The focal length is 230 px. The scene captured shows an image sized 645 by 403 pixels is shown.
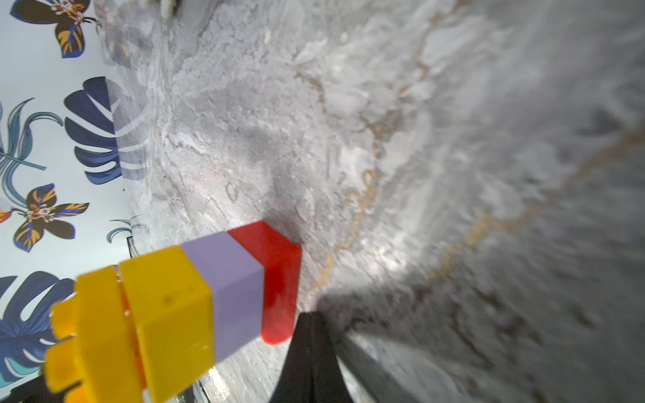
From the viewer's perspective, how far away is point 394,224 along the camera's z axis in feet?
0.214

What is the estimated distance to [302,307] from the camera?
10.1 centimetres

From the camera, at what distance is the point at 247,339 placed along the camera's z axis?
0.087 metres

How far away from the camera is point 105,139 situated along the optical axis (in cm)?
47.6

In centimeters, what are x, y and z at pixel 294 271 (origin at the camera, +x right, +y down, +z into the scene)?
(-0.8, 2.9, 9.5)

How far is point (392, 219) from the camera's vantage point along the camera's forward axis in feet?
0.215

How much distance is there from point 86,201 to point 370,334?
2.178ft

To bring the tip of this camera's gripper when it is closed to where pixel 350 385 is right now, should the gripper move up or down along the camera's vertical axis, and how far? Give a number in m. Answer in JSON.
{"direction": "down", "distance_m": 0.018}

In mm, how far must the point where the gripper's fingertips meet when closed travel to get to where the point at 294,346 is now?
23

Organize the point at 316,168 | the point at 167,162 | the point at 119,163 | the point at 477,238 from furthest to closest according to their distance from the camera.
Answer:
the point at 119,163 > the point at 167,162 > the point at 316,168 > the point at 477,238

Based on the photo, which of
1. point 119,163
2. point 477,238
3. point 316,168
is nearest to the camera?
point 477,238

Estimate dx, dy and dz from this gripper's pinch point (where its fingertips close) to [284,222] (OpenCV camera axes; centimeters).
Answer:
(-1.4, -4.0, 0.6)

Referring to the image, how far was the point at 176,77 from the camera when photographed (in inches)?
6.41

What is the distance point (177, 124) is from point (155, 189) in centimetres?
12.1

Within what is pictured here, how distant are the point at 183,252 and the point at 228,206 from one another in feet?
0.182

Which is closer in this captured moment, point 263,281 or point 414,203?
point 414,203

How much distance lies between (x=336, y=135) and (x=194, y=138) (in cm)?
12.4

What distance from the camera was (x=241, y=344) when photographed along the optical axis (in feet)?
0.281

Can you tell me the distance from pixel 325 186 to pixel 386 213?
2.4 centimetres

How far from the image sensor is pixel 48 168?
0.442m

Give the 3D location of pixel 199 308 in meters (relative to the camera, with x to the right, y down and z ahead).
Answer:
(-0.034, 0.031, 0.068)

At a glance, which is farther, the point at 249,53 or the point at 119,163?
the point at 119,163

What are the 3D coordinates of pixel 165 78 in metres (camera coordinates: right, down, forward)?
(-0.117, -0.088, 0.180)

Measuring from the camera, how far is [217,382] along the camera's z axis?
8.28 inches

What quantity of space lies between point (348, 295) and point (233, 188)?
0.276 feet

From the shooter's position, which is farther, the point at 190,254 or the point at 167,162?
the point at 167,162

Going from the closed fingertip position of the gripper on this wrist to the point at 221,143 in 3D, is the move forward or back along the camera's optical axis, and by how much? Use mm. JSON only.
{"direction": "forward", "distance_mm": 36}
